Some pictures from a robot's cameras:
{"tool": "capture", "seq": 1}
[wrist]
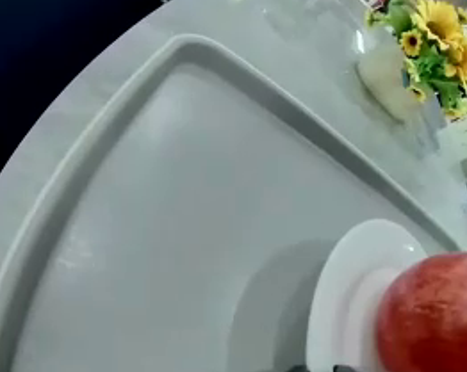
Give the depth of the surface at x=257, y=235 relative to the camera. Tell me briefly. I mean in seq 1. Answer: The surface at x=257, y=235 is at a depth of 150mm.
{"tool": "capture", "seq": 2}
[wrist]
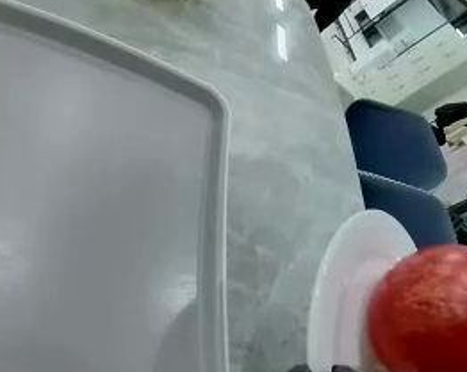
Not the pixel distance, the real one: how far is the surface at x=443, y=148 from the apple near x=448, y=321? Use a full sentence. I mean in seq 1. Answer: As the crow flies, the surface at x=443, y=148 to the apple near x=448, y=321 is 605mm.
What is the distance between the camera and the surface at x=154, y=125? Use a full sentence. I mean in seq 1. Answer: The image puts the surface at x=154, y=125 at a depth of 153mm.
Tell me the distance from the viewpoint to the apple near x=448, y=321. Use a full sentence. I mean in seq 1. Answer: From where the picture was taken, the apple near x=448, y=321 is about 81mm away.
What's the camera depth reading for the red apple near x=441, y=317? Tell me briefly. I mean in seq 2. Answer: The red apple near x=441, y=317 is at a depth of 87mm.
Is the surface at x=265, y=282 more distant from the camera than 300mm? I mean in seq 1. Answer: no
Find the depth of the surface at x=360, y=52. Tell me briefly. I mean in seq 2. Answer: The surface at x=360, y=52 sits 3833mm from the camera.
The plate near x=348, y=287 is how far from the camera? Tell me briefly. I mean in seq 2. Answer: From the lens, the plate near x=348, y=287 is about 112mm away.
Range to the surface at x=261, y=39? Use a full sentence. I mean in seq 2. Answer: In camera coordinates, the surface at x=261, y=39 has a depth of 452mm.
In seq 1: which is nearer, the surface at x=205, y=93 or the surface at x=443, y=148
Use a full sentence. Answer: Comparing the surface at x=205, y=93 and the surface at x=443, y=148, the smaller distance from the camera belongs to the surface at x=205, y=93.
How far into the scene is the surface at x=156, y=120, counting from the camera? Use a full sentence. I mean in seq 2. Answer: Along the camera's viewing axis, the surface at x=156, y=120 is 227mm out.
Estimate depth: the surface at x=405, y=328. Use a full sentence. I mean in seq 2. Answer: The camera sees the surface at x=405, y=328 at a depth of 95mm.
